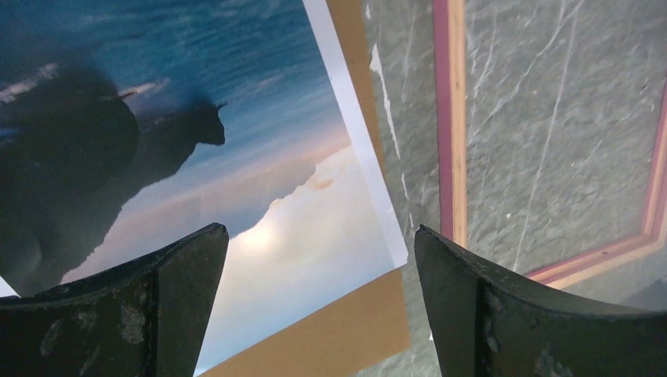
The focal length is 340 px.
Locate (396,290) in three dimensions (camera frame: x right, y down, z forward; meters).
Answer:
(0.065, 0.102, 0.346)

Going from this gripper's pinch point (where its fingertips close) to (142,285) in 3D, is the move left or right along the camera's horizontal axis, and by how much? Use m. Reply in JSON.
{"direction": "left", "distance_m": 0.041}

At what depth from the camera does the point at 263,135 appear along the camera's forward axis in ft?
0.858

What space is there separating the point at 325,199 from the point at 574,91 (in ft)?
0.957

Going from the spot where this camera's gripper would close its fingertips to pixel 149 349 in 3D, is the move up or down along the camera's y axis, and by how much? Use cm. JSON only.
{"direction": "down", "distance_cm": 2.4}

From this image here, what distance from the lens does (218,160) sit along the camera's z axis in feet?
0.840

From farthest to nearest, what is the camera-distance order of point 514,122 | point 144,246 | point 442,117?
point 514,122 → point 442,117 → point 144,246

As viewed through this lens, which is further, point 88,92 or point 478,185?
point 478,185

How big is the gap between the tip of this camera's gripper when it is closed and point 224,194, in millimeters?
140

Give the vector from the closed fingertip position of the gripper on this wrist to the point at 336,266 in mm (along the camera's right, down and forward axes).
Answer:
(10, 53, 166)

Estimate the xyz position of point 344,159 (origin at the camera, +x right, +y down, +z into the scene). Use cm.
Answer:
(1.0, -2.6, 28.8)

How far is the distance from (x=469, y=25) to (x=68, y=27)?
0.299 metres

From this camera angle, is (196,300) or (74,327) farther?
(196,300)

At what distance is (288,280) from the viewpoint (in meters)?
0.305

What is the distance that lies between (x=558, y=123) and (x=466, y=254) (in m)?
0.336

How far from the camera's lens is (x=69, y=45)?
0.209 m

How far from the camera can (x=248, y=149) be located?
0.854 feet

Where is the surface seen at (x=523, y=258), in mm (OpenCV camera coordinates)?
(227, 81, 400)

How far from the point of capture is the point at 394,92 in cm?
29.0

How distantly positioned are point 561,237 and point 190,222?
42.1 cm

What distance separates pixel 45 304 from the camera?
2.43 inches

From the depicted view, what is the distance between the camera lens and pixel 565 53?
1.108ft

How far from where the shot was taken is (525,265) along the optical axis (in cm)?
40.4

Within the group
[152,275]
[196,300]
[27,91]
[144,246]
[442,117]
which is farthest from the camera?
[442,117]

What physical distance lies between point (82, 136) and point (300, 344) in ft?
0.827

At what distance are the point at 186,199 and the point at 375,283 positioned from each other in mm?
192

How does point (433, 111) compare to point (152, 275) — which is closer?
point (152, 275)
